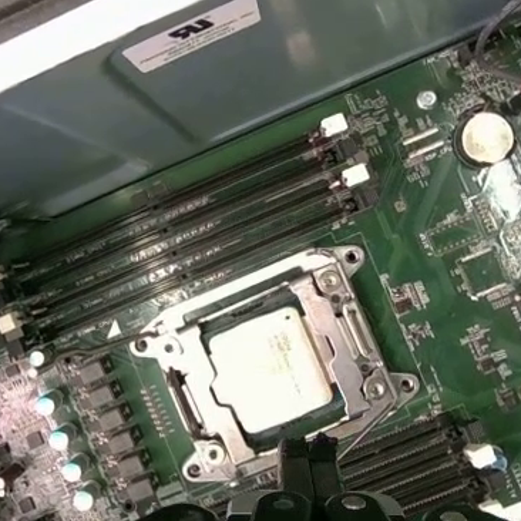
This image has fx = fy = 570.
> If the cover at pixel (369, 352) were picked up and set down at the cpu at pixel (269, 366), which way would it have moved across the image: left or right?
left
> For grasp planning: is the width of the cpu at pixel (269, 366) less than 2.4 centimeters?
No
